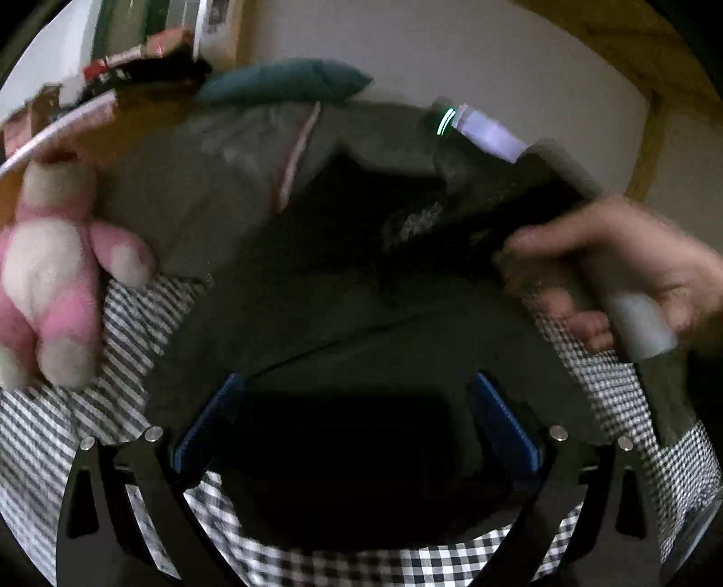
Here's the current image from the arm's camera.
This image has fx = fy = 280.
Q1. dist the spot seen at (217, 181) to the teal pillow seen at (285, 81) (cm)? Spell it out.
A1. forty-one centimetres

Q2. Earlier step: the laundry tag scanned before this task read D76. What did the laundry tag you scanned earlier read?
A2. The laundry tag read D76.

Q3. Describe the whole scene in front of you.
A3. A large piece of dark fabric, possibly a garment, lies across a black-and-white checked cover, with a pink and white stuffed toy to the left and a teal cushion behind. A hand reaches in from the right holding a device, and my two gripper fingers show at the bottom. A plain wall and some wooden parts are in the background.

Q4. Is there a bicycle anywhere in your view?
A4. No, I don't see a bicycle.

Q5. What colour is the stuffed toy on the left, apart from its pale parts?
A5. The stuffed toy is pink.

